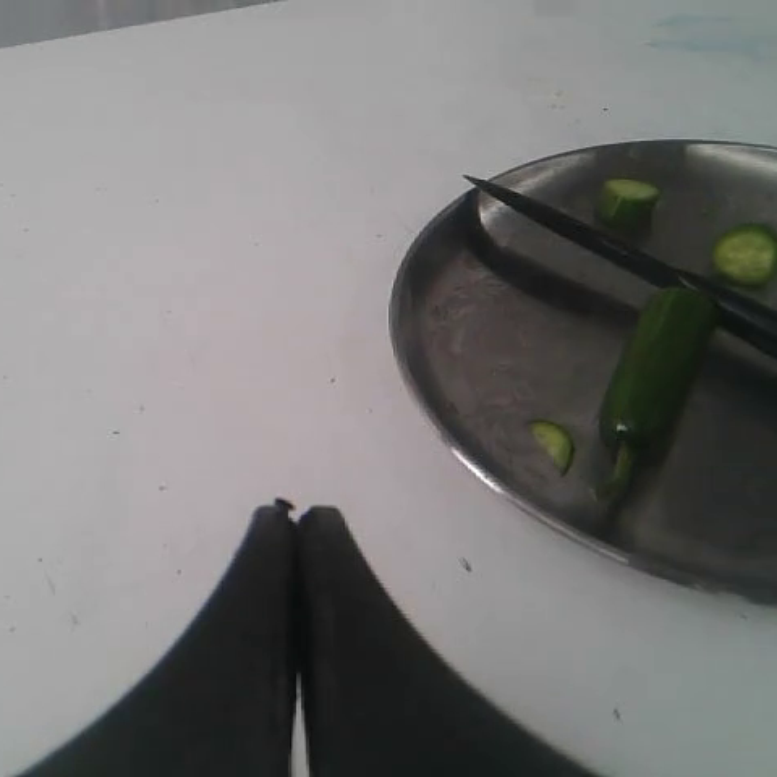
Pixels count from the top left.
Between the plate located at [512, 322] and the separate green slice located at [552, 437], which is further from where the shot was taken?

plate

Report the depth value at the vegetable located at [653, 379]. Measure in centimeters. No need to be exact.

29

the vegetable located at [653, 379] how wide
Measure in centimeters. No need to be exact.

3

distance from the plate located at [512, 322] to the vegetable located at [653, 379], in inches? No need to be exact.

3

